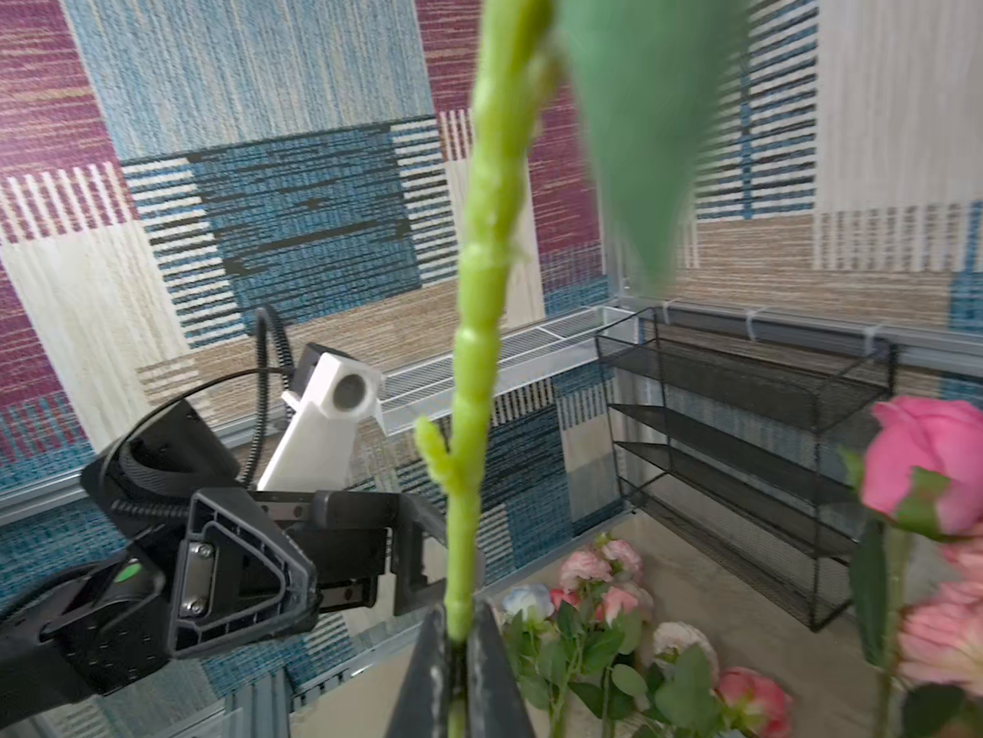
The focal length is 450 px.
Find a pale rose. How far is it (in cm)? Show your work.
Location: (960, 643)
Edges: (965, 689), (979, 610)
Size in the image = sqrt((979 - 965)**2 + (689 - 610)**2) = 80 px
Real size ~ 3.2 cm
Distance from the camera = focal length * real size / size in the image = 450 * 3.2 / 80 = 18.0 cm
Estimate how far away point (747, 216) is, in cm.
58.2
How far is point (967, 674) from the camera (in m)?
0.189
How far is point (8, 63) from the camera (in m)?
0.456
